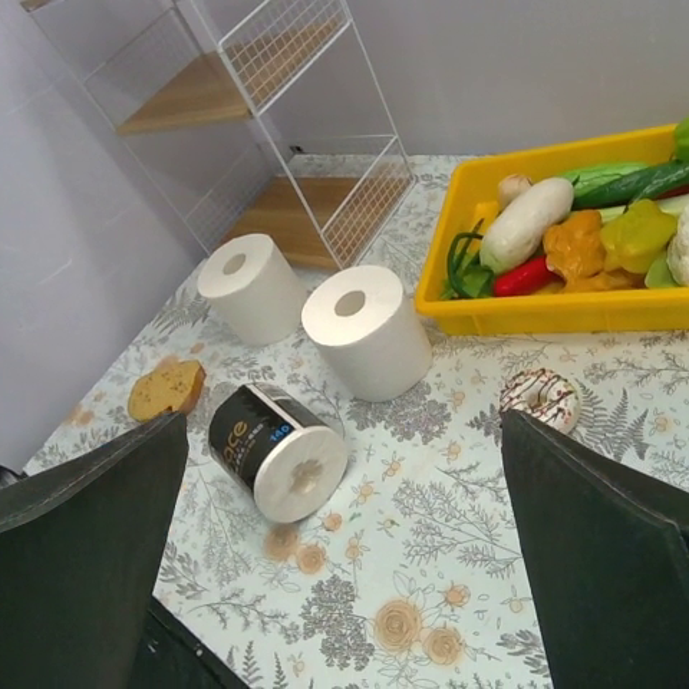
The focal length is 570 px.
- is the white donut farther from the camera than the bread slice or closer? choose one please
A. closer
B. farther
- A.
- The bread slice stays where it is. Does the white donut need to be moved left or right to reach it?
A. left
B. right
- A.
- To bring the carried roll located at (266, 438) over to the white roll located at (362, 322), does the robot need to move it down or up in the image?
A. down
B. up
- B.
